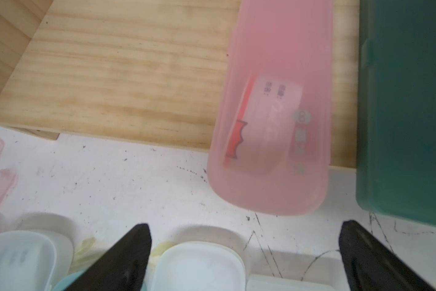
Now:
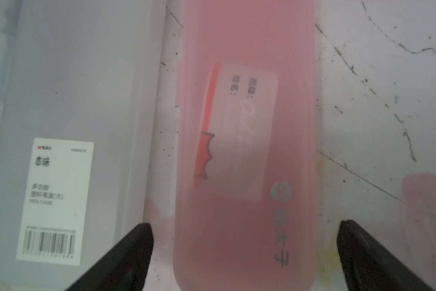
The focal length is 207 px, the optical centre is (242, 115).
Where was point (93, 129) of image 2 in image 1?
out of view
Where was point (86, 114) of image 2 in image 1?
out of view
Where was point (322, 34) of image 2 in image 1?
out of view
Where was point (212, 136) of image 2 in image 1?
moved
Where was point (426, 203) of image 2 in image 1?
out of view
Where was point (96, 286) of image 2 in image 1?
on the gripper
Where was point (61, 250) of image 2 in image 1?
out of view
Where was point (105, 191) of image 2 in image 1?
out of view
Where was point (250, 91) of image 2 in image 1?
moved
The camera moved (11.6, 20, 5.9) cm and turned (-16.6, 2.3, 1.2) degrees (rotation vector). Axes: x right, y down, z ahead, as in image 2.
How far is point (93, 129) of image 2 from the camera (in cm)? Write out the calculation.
Same point in image 1: out of view, so can't triangulate
Estimated depth ≈ 10.8 cm
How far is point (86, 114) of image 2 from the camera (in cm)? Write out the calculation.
Same point in image 1: out of view, so can't triangulate
Estimated depth ≈ 11.0 cm
